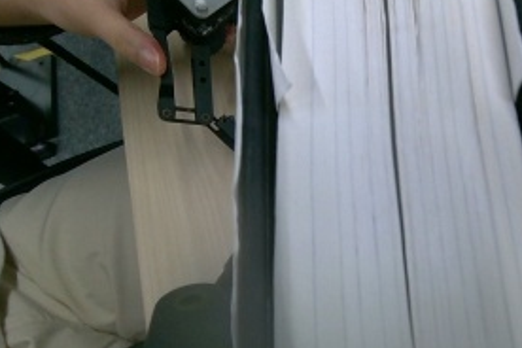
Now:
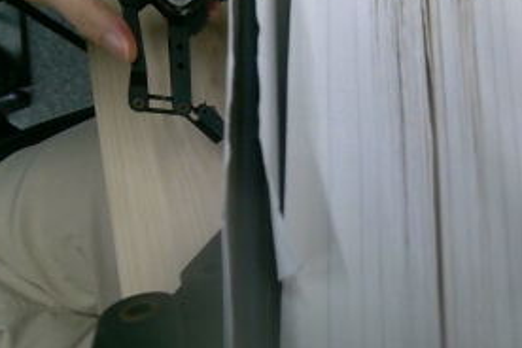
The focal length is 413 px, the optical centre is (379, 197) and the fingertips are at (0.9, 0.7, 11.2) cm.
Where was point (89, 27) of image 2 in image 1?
[126, 46]
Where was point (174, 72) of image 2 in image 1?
[197, 87]
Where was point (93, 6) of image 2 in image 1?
[129, 29]
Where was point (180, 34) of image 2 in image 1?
[202, 53]
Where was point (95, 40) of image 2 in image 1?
[131, 58]
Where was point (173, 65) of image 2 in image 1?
[196, 80]
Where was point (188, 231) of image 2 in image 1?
[205, 237]
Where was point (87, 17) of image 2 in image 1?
[124, 38]
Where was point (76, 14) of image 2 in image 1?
[114, 36]
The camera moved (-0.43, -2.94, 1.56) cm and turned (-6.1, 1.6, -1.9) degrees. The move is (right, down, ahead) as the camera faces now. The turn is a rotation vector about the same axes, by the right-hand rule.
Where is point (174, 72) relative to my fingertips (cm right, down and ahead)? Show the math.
Same point in image 1: (197, 87)
Lens distortion: small
Corrected for the turn = (197, 87) rotated by (6.1, -1.6, 1.9) degrees = (181, 30)
Parallax in y = 30 - 72 = -42 px
Pixels from centre = 30 - 197 = -167 px
Depth = (focal length * move down - pixels from centre * move ahead) / parallax = (413 * (-2.94) - (-167) * 1.56) / (-42) = (-1214.22 - (-260.52)) / (-42) = -953.7 / (-42) = 22.7 cm
Right of the camera = (x - centre x) * depth / focal length = (174 - 379) * 22.7 / 413 = -11.3 cm
Down from the camera = (y - centre y) * depth / focal length = (72 - 197) * 22.7 / 413 = -6.9 cm
From the fingertips = (right, down, depth) - fingertips = (-11.3, -6.9, 22.7) - (0.9, 0.7, 11.2) = (-12.2, -7.6, 11.5) cm
If I closed now, would that point be between the fingertips? no
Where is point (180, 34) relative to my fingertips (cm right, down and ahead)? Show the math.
Same point in image 1: (202, 53)
Lens distortion: small
Corrected for the turn = (202, 53) rotated by (6.1, -1.6, 1.9) degrees = (186, -7)
Parallax in y = -7 - 34 = -41 px
Pixels from centre = -7 - 197 = -204 px
Depth = (focal length * move down - pixels from centre * move ahead) / parallax = (413 * (-2.94) - (-204) * 1.56) / (-41) = (-1214.22 - (-318.24)) / (-41) = -895.98 / (-41) = 21.9 cm
Right of the camera = (x - centre x) * depth / focal length = (180 - 379) * 21.9 / 413 = -10.6 cm
Down from the camera = (y - centre y) * depth / focal length = (34 - 197) * 21.9 / 413 = -8.6 cm
From the fingertips = (right, down, depth) - fingertips = (-10.6, -8.6, 21.9) - (0.9, 0.7, 11.2) = (-11.5, -9.3, 10.7) cm
If I closed now, would that point be between the fingertips? no
